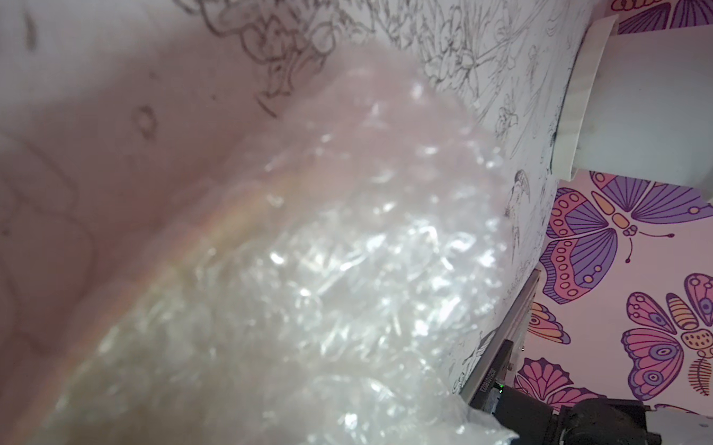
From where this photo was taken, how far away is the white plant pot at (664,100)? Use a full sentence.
The white plant pot at (664,100) sits 37.5 cm from the camera.
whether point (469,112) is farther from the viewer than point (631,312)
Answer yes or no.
No.
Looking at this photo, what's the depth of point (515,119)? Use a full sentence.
Relative to the camera, point (515,119) sits at a depth of 23.7 cm.
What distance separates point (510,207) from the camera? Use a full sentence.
Along the camera's viewing axis, point (510,207) is 31.3 cm out.
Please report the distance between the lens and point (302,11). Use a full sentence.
Point (302,11) is at a depth of 7.3 cm.
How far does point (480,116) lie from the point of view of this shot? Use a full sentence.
The distance between the lens and point (480,116) is 18.5 cm.
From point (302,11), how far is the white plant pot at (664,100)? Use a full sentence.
The vector from point (302,11) to the white plant pot at (664,100) has a length of 41.9 cm.
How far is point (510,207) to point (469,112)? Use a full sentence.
The Euclidean distance from point (510,207) to point (469,112) measures 16.3 cm.
